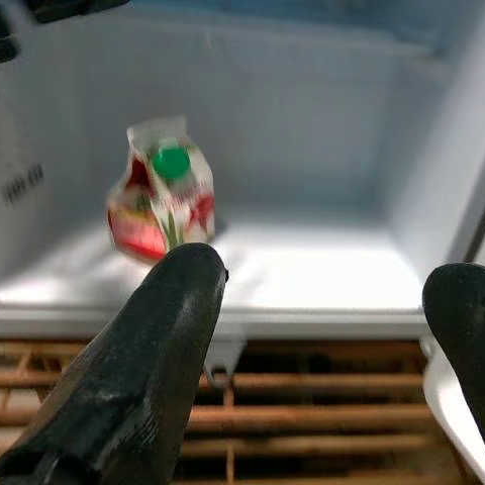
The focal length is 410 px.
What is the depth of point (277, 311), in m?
0.332
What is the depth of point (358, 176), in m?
0.475
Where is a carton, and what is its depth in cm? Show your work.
Position in the image: (162, 192)
Endpoints: (108, 195), (214, 186)
Size in the image = sqrt((214 - 108)^2 + (195 - 186)^2) = 106 px
Real size ≈ 8.5 cm
Depth = focal length * real size / size in the image = 410 * 8.5 / 106 = 32.9 cm
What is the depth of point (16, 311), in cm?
30.2
